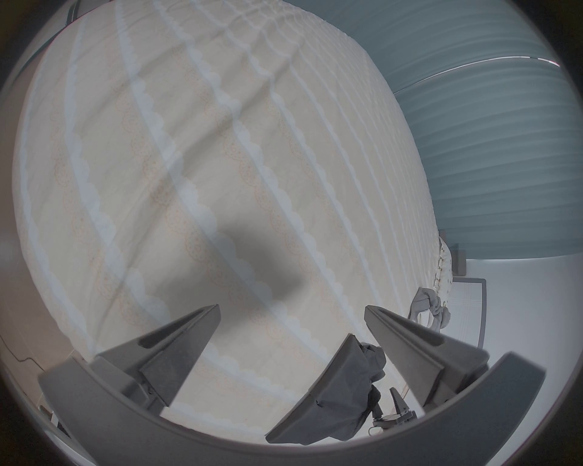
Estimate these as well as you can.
Could you work out the distance between the point at [292, 268] and the point at [292, 191]? Use cm. A rough figure will do. Number only. 9
Measure the point at [322, 352] to the point at [397, 179], straight line. Use cm. A rough figure will do. Number only. 47
Would the point at [322, 352] be more than 40 centimetres from the camera in this shot? No
Could you work out the distance between the point at [173, 210] and the point at [240, 246]? Use cm. A rough figure will do. Number only. 6
Estimate depth: the point at [308, 305]. Use cm. A rough figure will do. Number only. 18
Compare the point at [292, 191] with the point at [173, 210]: which one is closer to the camera? point at [173, 210]
